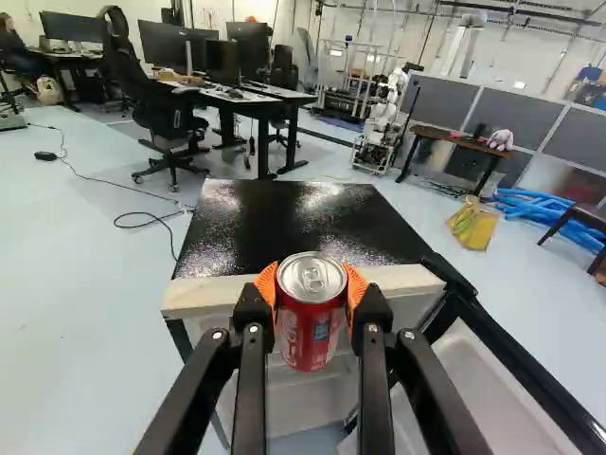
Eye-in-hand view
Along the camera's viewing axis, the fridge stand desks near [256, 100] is 1.736 m out.
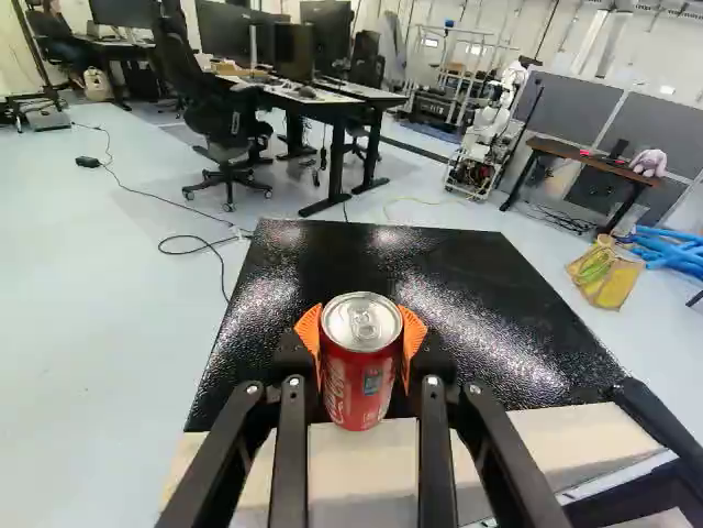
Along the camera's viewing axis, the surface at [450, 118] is 4.722 m out.
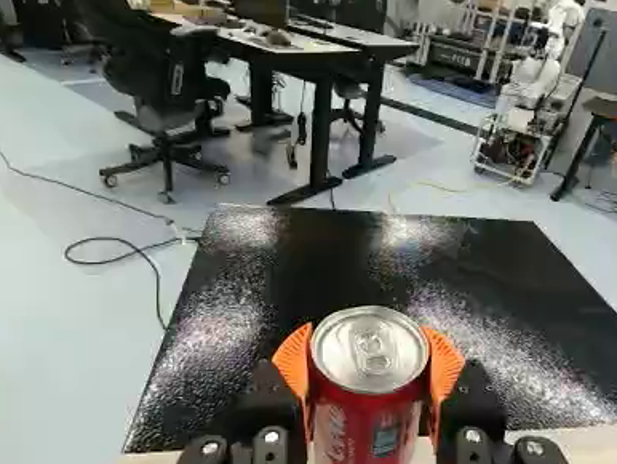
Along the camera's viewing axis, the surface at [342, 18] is 2.516 m out.
